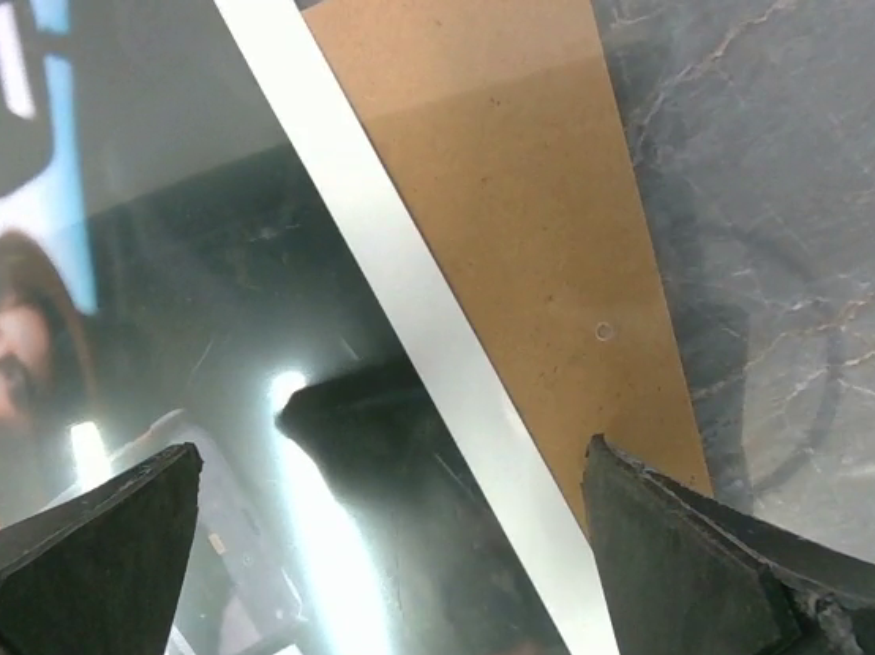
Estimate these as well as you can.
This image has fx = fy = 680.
Moving forward 1 in along where it's aimed, does the hand stay short of the plain brown backing board located at (471, 78)? Write 1 for yes and 0 for no.
1
Would the white margin remain out ahead of the end effector after it moves 1.8 in forward? Write 1 for yes and 0 for no.
0
Does the plain brown backing board located at (471, 78) sit on the left-hand side of the gripper in this picture? Write 1 for yes and 0 for no.
0
